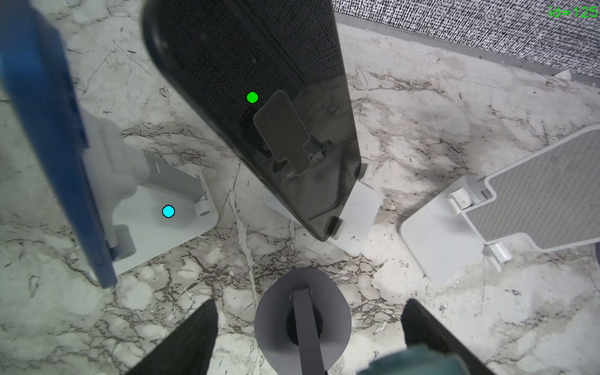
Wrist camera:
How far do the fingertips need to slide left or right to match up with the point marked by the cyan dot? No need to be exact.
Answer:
0.13 m to the left.
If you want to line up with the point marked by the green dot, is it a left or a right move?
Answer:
Left.
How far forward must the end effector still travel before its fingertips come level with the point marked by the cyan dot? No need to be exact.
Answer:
0.11 m.
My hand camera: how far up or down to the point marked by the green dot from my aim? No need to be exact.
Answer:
0.08 m up.
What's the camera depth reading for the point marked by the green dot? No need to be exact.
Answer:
0.07 m.
